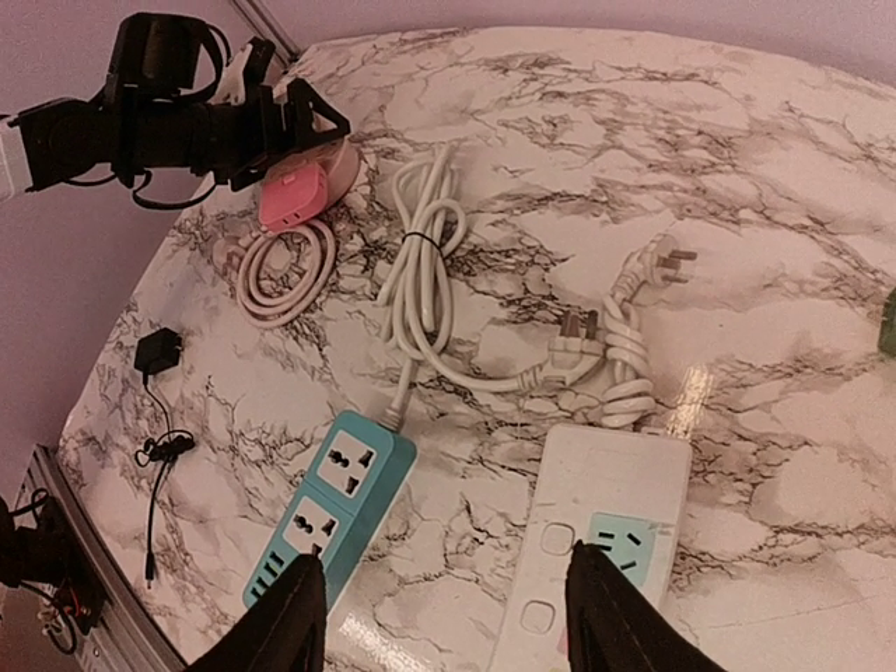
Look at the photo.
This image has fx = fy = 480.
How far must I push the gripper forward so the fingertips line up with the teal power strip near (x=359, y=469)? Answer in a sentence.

The teal power strip near (x=359, y=469) is 6.2 inches ahead.

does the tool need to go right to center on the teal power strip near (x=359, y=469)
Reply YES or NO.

NO

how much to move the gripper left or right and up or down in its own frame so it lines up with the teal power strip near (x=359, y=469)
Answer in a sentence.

Aligning the claw with the teal power strip near (x=359, y=469) in the gripper frame takes 1.9 inches left and 4.4 inches down.

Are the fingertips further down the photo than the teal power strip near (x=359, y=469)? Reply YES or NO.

YES.

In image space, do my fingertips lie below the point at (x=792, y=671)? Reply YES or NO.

NO.

